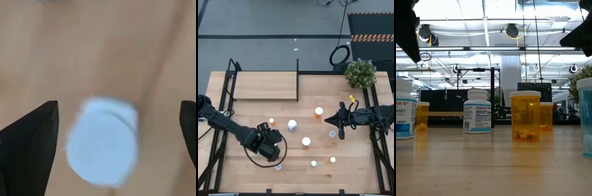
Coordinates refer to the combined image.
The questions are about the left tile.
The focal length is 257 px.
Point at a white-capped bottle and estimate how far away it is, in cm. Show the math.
Location: (102, 142)
Edge pixels: (95, 184), (111, 98)
Size in pixels = √((111 − 95)² + (184 − 98)²) = 87 px
Real size ≈ 5.2 cm
Distance = focal length × real size ÷ size in pixels = 257 × 5.2 ÷ 87 = 15.4 cm
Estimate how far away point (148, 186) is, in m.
0.21
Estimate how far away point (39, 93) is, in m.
0.23
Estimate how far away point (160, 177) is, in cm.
21.4
